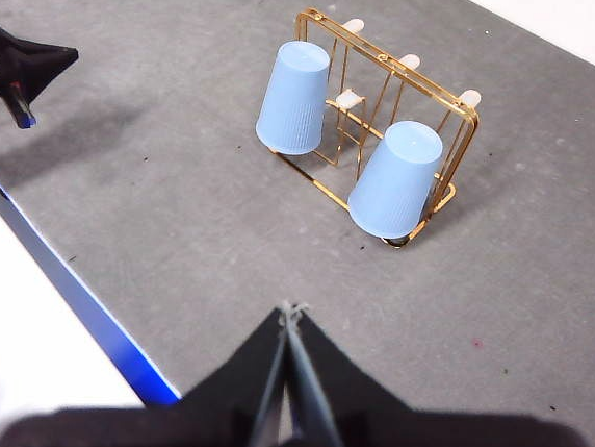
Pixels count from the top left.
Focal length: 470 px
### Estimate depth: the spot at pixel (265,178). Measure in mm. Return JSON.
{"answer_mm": 592}

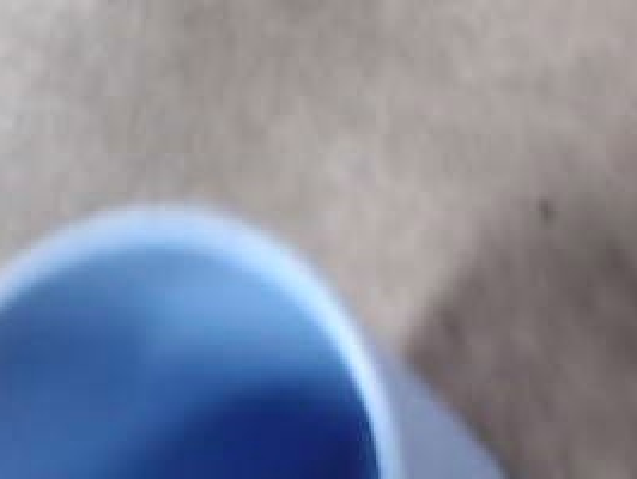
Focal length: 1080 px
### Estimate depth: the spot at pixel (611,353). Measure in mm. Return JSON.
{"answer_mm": 226}

